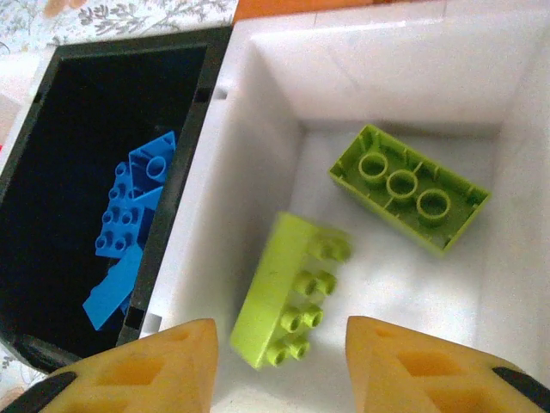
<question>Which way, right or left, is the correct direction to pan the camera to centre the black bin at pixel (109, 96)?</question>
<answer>left</answer>
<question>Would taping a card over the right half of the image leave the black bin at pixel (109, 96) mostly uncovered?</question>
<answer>yes</answer>
